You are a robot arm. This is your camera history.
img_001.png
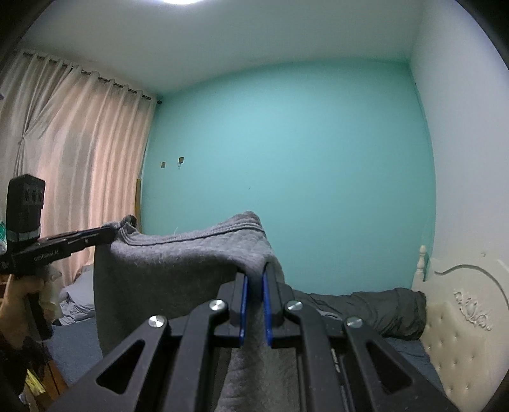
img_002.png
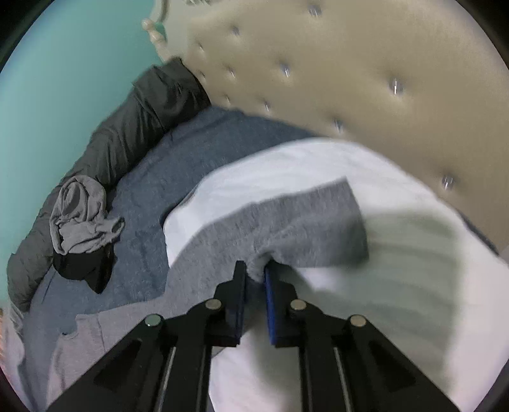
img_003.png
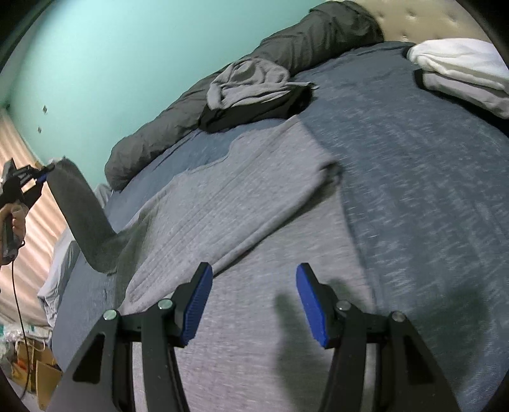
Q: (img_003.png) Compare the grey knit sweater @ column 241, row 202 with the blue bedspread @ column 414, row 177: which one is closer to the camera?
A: The blue bedspread is closest.
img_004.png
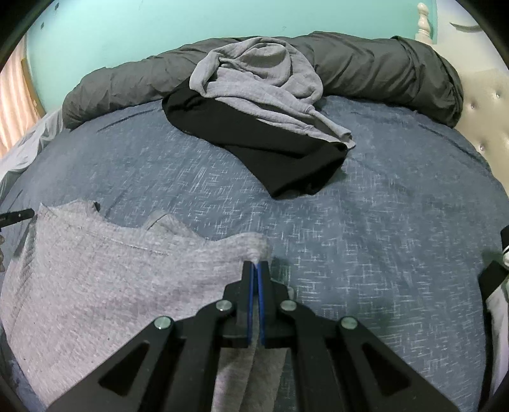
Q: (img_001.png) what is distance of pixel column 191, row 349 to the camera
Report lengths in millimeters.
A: Depth: 49 mm.
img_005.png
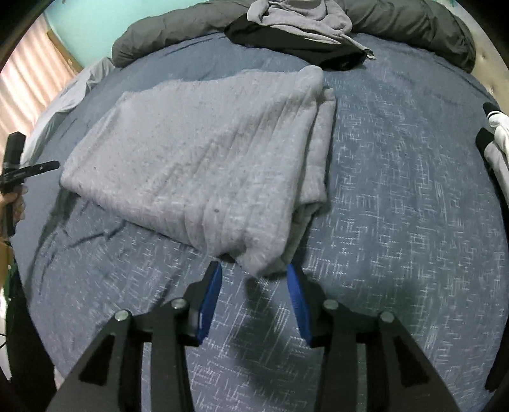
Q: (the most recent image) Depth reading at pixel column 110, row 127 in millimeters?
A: About 286 mm from the camera.
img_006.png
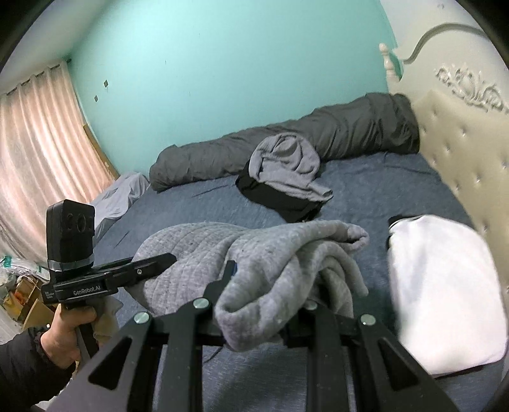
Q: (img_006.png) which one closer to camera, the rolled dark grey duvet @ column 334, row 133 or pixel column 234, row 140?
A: Going with the rolled dark grey duvet @ column 334, row 133.
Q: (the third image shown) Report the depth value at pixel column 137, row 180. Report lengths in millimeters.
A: Roughly 906 mm.
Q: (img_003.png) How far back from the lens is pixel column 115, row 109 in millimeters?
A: 957 mm.
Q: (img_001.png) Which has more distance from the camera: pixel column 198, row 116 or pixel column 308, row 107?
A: It's pixel column 198, row 116.
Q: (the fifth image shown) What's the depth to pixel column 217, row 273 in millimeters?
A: Estimated at 108 mm.
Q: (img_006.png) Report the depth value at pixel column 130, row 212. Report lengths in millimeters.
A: Approximately 1266 mm.
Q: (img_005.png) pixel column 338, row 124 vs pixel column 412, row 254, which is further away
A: Pixel column 338, row 124.
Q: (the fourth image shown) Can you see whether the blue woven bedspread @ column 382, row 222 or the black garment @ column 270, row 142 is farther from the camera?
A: The black garment is deeper.
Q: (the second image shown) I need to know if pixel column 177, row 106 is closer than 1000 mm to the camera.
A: yep
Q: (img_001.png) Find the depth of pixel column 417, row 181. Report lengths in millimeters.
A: Somewhere near 1030 mm.
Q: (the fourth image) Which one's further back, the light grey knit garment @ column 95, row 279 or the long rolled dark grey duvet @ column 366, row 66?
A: My answer is the long rolled dark grey duvet.
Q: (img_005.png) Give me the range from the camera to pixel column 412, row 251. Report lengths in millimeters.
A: Its depth is about 123 mm.
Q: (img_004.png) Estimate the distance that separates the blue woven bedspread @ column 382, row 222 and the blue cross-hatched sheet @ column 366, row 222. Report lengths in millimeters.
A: Just about 23 mm.
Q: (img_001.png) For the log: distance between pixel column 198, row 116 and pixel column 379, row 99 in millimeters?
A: Estimated: 1727 mm.
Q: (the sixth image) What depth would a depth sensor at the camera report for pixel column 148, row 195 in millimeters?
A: Looks like 1399 mm.
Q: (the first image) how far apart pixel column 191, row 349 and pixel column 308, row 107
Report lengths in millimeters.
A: roughly 1659 mm
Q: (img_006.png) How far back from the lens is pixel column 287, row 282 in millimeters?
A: Roughly 79 mm.
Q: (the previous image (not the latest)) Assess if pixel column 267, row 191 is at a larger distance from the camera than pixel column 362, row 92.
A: nope
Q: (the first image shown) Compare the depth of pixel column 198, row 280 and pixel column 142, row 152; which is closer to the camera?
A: pixel column 198, row 280
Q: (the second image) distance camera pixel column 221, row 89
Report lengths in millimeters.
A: It's about 560 mm away.
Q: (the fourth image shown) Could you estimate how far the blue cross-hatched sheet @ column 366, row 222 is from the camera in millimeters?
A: Estimated at 201 mm.
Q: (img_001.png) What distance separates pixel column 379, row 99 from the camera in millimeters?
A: Its depth is about 1106 mm.
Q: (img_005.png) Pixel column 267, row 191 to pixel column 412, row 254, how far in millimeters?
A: Estimated: 137 mm.
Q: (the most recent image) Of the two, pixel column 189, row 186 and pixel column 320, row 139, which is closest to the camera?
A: That's pixel column 320, row 139.
